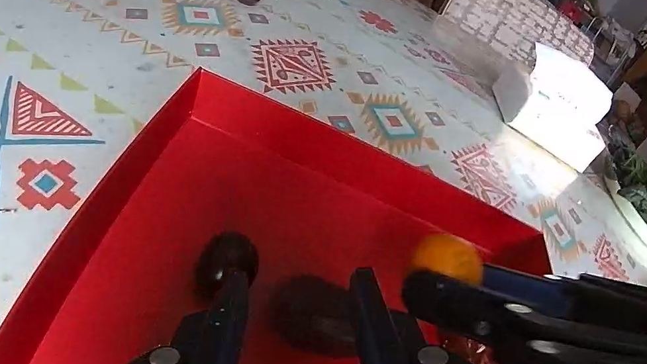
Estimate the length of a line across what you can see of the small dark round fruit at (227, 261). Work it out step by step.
Actual size ≈ 2.7 cm
Edge pixels: (194, 274), (257, 250)
Size in pixels = √((257 - 194)² + (274 - 250)²) = 67 px
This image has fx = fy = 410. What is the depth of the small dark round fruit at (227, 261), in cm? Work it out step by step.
Distance from the camera = focal length × actual size / size in pixels = 410 × 2.7 / 67 = 16.5 cm
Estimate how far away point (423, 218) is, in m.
0.242
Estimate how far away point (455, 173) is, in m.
0.306
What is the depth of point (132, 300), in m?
0.147
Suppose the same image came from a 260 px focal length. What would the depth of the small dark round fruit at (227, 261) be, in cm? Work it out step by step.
Distance from the camera = focal length × actual size / size in pixels = 260 × 2.7 / 67 = 10.5 cm
